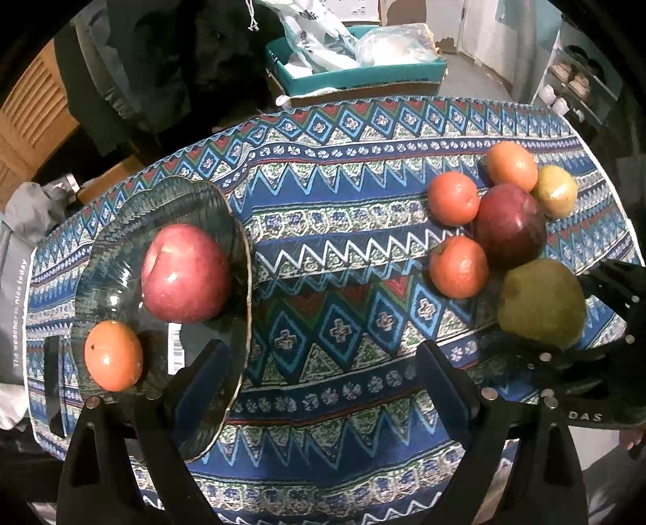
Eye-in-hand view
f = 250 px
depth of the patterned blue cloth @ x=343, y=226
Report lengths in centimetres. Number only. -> 19.0
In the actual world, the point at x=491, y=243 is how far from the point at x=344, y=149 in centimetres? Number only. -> 16.3
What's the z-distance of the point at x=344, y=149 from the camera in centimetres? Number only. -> 22.6
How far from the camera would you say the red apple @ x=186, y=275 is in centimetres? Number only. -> 13.3
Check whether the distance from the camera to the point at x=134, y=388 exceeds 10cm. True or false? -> True
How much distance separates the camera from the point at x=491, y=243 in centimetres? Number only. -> 16.1
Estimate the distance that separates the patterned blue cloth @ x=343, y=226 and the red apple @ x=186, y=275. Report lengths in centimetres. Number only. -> 12.0
